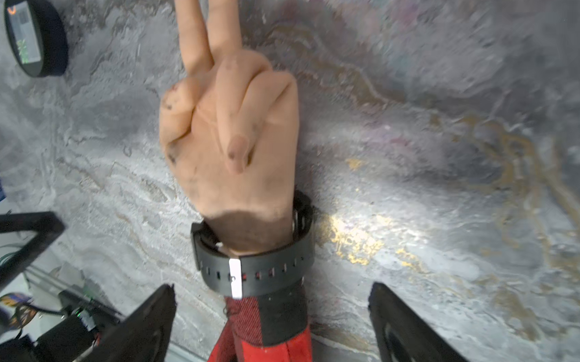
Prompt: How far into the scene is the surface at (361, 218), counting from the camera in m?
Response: 0.161

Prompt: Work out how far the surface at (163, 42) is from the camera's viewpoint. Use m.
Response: 0.181

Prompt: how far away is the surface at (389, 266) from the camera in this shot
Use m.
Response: 0.164

